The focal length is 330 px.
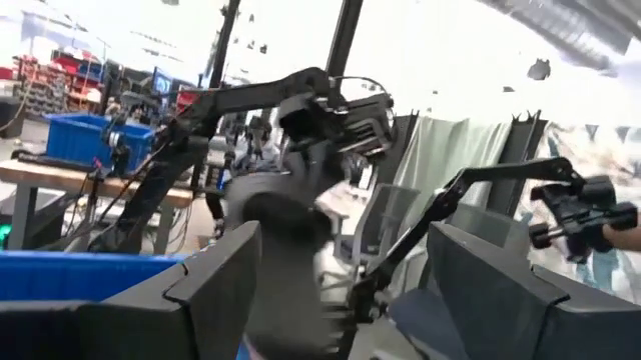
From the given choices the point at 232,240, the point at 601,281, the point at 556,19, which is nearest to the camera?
the point at 232,240

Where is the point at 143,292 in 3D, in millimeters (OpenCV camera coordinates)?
(-34, 21, 61)

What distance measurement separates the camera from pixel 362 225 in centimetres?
257.9

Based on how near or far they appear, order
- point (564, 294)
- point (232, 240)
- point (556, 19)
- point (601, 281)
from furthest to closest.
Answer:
point (556, 19) → point (601, 281) → point (232, 240) → point (564, 294)

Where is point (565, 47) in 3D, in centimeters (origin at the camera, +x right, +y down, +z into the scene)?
(207.3, -115.8, 273.8)

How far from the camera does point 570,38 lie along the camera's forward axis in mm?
2667

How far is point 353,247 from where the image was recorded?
2.533 metres

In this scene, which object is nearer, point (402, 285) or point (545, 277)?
point (545, 277)

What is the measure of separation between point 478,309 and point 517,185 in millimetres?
2244

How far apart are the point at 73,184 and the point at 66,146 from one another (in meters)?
0.371

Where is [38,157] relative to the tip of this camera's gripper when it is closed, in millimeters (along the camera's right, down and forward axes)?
(-1392, -143, 1450)

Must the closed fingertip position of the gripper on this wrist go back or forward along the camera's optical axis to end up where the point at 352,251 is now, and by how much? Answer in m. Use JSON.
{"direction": "forward", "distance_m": 2.435}

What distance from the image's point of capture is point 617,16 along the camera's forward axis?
89.76 inches

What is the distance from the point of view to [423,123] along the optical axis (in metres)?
2.771

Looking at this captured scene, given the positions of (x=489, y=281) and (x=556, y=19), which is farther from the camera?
(x=556, y=19)

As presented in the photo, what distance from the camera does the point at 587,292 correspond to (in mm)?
62

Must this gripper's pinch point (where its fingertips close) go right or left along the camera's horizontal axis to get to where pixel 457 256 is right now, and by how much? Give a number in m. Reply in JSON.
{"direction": "right", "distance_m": 0.027}

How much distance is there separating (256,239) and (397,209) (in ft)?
8.562

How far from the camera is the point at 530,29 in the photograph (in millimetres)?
2615

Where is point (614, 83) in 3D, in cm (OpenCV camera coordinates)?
(249.4, -85.1, 274.3)

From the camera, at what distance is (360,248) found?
2.495 metres

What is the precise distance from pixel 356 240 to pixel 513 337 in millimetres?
2515

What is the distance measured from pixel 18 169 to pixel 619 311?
1.848 m

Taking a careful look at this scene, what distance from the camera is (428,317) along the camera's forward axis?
63.55 inches

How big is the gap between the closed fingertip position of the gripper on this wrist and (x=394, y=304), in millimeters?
1741

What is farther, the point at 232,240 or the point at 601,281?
the point at 601,281

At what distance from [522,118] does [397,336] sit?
5.537 feet
